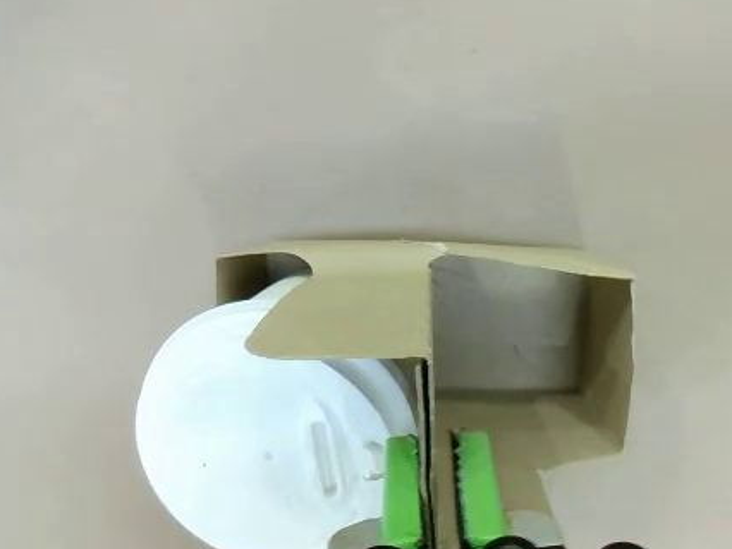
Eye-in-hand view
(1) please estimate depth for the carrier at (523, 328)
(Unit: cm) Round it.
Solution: I'd estimate 34 centimetres.
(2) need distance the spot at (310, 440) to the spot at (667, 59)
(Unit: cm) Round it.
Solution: Roughly 29 centimetres in a straight line.
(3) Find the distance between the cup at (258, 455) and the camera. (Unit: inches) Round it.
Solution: Depth: 7 inches.
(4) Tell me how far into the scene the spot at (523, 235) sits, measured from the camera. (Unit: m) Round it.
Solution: Approximately 0.33 metres.
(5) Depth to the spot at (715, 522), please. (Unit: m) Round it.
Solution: 0.34 metres or so.
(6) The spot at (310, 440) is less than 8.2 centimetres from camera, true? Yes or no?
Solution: No.
